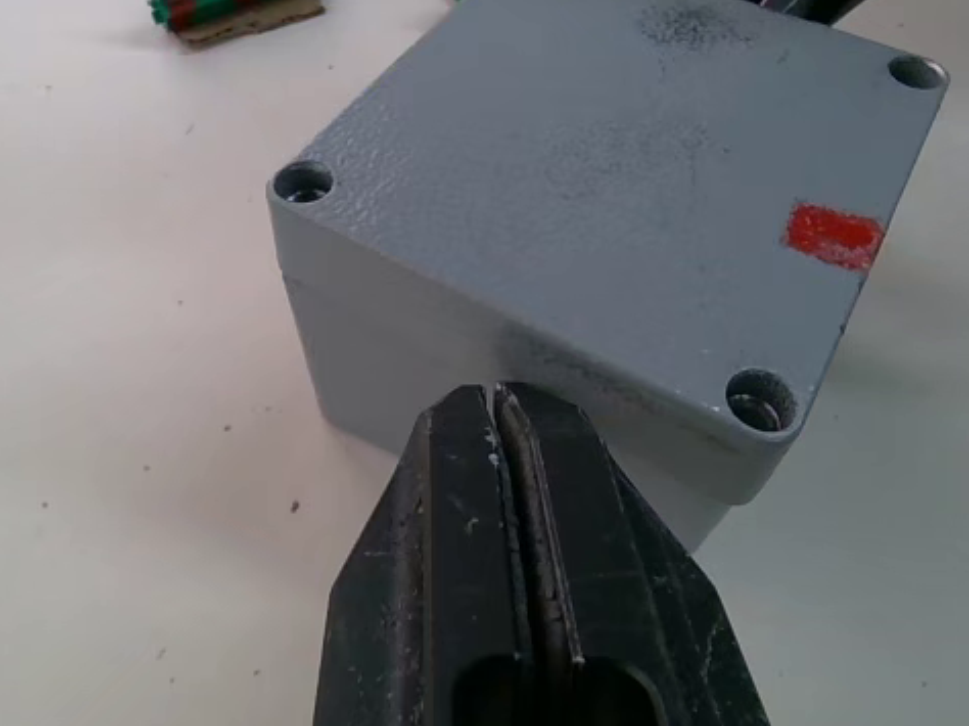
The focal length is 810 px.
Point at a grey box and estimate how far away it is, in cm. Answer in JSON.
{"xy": [614, 195], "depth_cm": 10.3}
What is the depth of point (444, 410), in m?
0.10
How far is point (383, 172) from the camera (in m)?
0.10
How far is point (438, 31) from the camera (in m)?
0.12
